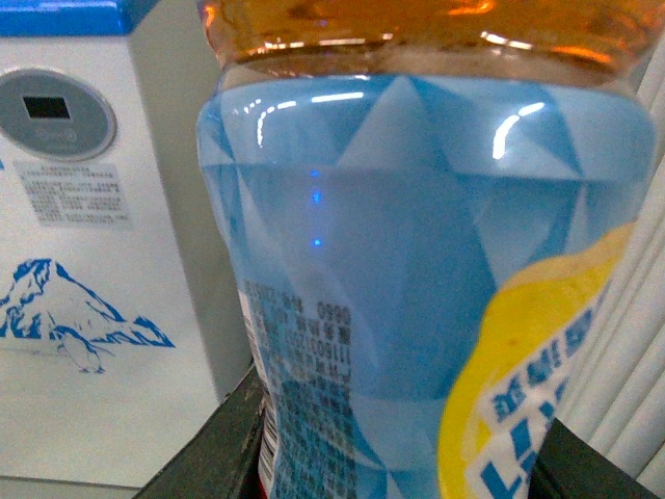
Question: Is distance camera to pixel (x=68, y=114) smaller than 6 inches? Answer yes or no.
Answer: No

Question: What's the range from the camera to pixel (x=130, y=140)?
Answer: Maybe 34.8 centimetres.

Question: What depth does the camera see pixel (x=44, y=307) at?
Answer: Its depth is about 46.9 centimetres.

